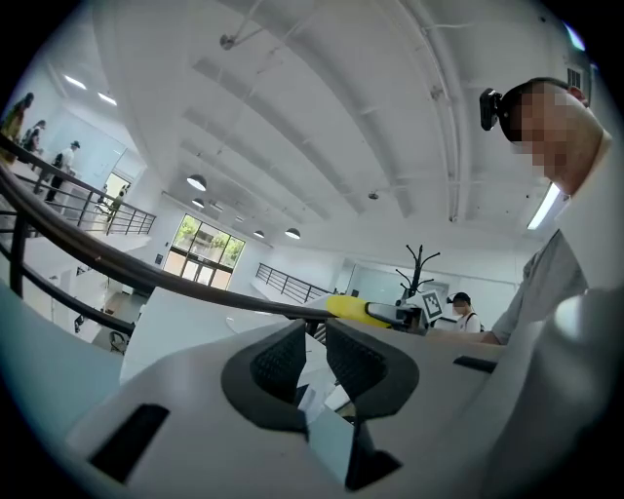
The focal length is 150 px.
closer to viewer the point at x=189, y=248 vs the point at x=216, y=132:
point at x=216, y=132
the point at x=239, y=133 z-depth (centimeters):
286
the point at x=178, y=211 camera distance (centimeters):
538
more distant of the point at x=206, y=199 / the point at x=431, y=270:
point at x=206, y=199
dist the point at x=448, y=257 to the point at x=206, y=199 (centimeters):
888
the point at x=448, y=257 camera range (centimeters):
295
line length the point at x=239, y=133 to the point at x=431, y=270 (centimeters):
592
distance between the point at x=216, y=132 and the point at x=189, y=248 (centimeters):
553
